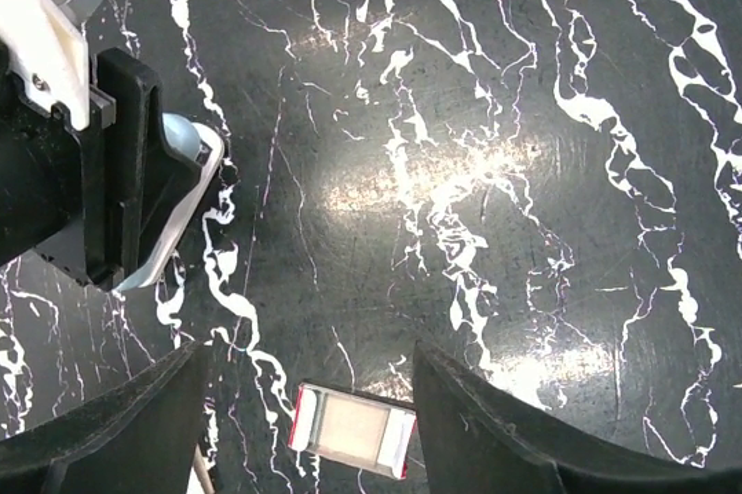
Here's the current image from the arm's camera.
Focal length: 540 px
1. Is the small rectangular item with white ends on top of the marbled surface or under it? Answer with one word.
On
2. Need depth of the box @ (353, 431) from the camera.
approximately 0.315 metres
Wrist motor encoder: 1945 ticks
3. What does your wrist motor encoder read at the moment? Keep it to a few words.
1945 ticks
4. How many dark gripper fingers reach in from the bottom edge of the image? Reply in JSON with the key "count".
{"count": 2}
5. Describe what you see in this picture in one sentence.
A wrist or gripper camera looks down at a shiny black surface with white marble-like veins, with a small rectangular item with white ends between two dark gripper fingers and a black and white mechanical part at the upper left.
